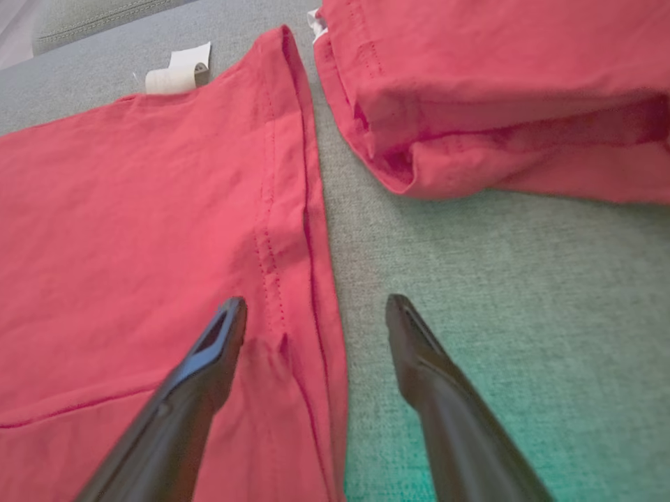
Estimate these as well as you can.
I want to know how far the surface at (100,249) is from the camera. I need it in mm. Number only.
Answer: 132
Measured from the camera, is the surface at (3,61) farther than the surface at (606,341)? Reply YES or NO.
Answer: YES
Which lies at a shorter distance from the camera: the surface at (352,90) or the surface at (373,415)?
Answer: surface at (373,415)
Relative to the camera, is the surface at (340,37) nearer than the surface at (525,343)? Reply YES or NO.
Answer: NO
